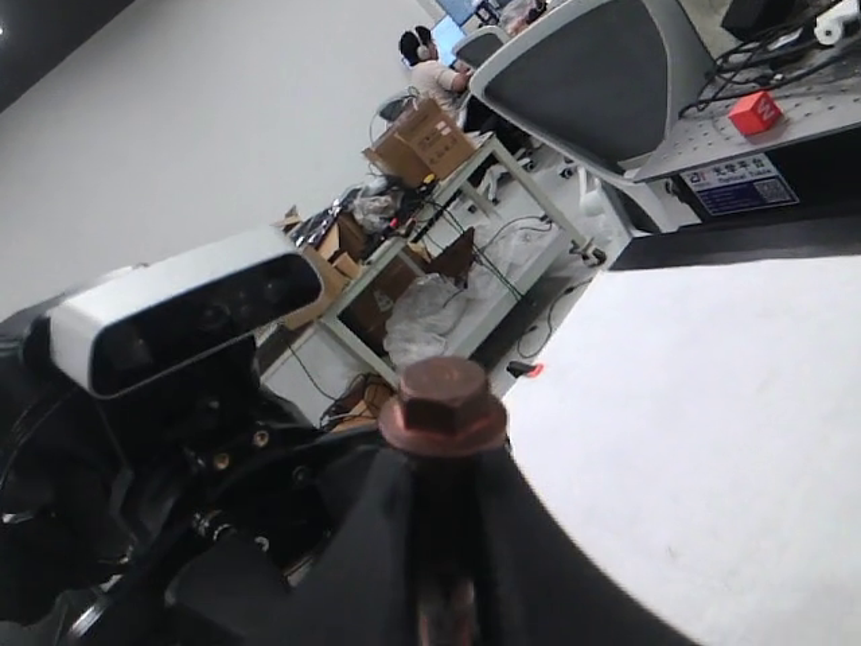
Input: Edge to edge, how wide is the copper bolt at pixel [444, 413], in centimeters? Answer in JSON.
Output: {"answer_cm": 1.9}
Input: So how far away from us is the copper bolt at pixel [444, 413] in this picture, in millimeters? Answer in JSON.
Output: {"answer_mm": 96}
